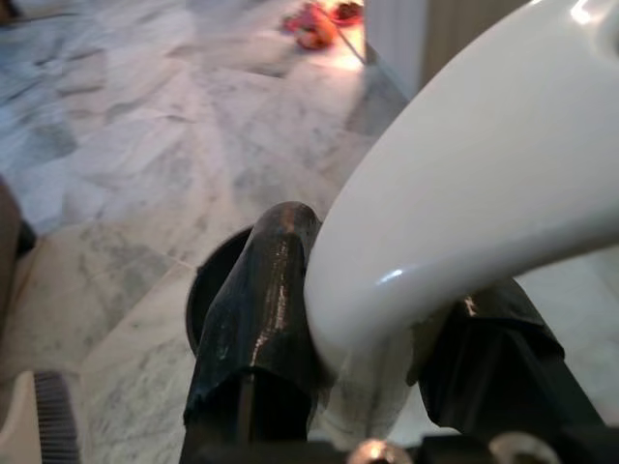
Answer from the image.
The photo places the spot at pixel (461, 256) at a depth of 6.3cm.
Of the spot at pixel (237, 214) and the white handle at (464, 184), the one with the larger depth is the spot at pixel (237, 214).
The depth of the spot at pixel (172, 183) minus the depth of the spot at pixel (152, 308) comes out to 24.8cm.
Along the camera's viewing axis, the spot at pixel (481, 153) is 6.2cm out.
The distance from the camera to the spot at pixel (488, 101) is 6.4cm.
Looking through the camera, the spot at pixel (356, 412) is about 7.7cm away.
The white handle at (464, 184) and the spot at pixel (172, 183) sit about 118.9cm from each other.
